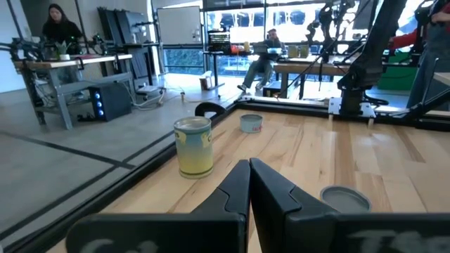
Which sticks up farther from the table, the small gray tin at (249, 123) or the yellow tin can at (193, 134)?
It's the yellow tin can.
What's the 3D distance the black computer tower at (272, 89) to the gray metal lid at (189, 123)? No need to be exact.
96 inches or so.
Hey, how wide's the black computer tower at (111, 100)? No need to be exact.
roughly 21 inches
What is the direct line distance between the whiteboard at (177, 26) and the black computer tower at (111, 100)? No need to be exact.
Straight line: 105 inches.
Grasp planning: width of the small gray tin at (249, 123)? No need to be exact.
I'd say 2 inches.
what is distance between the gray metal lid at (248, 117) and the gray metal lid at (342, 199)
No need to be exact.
My estimate is 14 inches.
